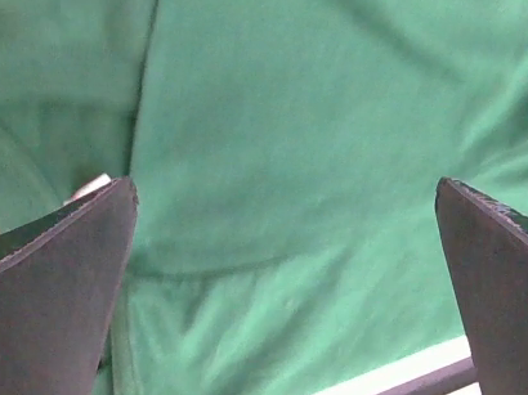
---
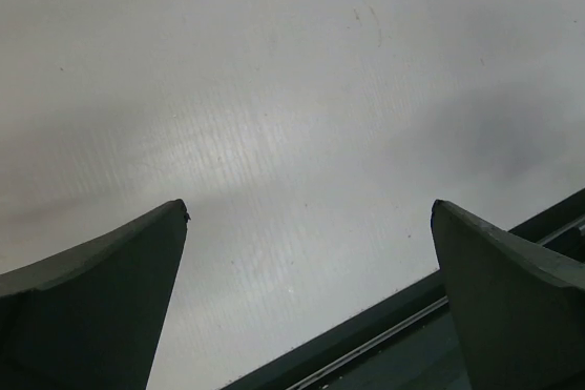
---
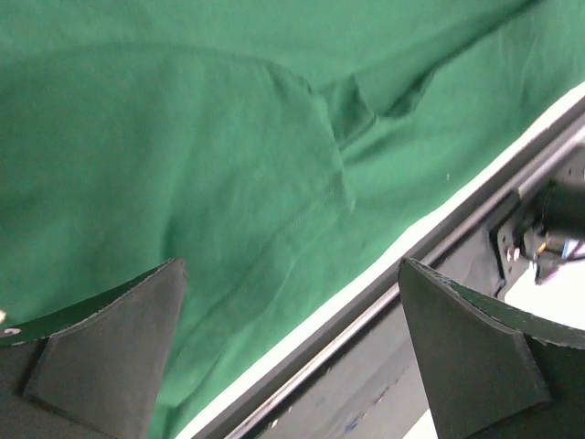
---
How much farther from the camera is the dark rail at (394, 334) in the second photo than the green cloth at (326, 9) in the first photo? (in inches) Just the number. 5.0
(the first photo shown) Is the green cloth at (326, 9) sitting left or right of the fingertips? right
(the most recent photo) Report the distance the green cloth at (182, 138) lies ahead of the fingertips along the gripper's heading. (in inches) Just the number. 2.8
